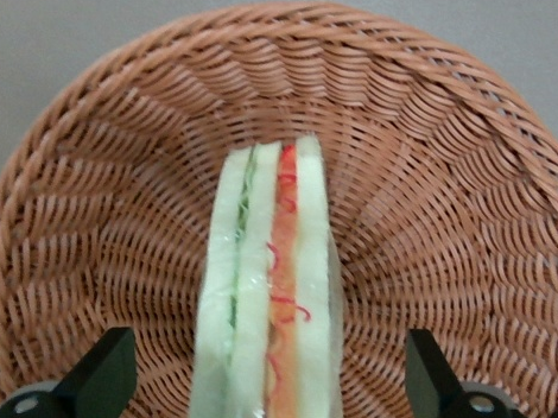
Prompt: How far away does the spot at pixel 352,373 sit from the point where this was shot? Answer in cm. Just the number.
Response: 25.9

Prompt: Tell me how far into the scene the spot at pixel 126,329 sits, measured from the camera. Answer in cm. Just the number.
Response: 14.9

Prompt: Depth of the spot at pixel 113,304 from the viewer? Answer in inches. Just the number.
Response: 10.5

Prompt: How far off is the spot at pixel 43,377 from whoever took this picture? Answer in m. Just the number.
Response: 0.246

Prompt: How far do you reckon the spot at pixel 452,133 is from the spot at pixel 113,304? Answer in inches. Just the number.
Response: 8.0

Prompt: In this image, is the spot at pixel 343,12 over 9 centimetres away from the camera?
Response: Yes.

